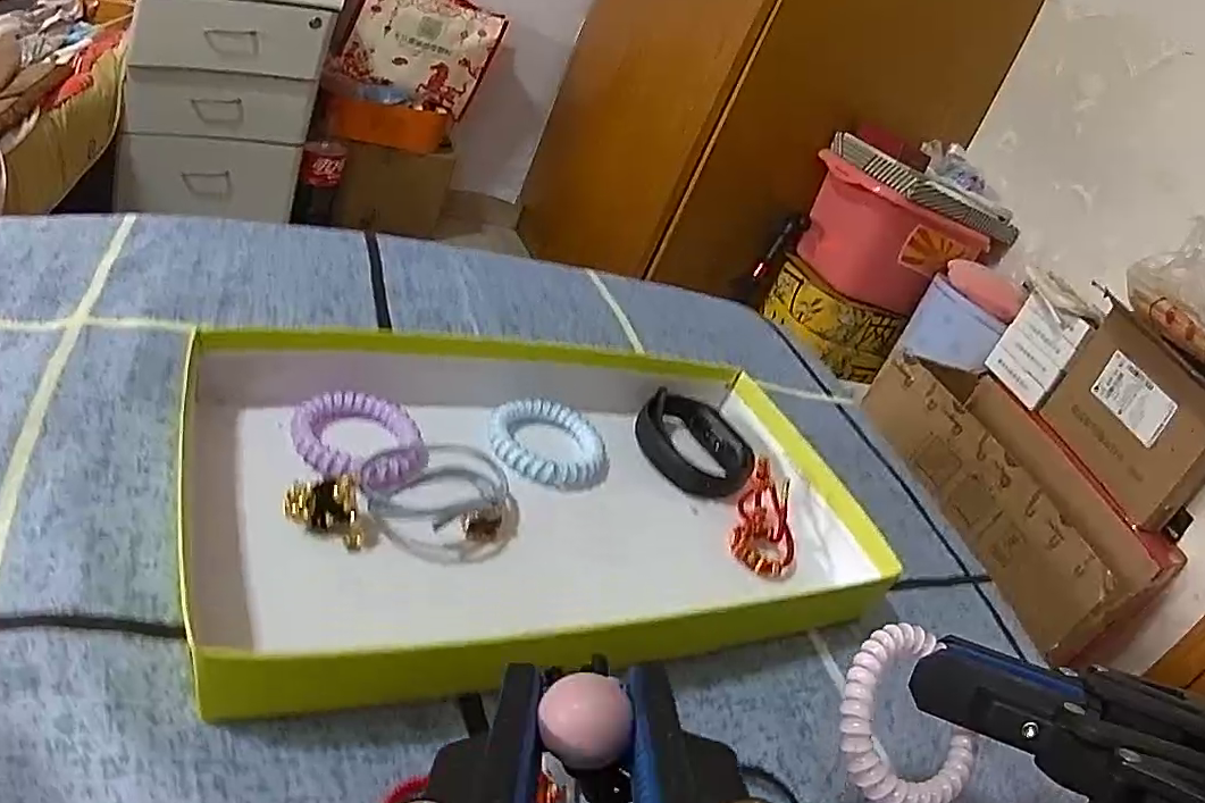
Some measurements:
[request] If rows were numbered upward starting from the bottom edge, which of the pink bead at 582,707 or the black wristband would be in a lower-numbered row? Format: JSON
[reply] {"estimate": "the pink bead"}
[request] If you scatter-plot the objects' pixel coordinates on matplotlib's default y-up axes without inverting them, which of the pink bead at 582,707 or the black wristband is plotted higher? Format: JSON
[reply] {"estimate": "the pink bead"}
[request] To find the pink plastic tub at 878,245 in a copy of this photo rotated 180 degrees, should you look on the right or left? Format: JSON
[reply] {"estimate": "left"}
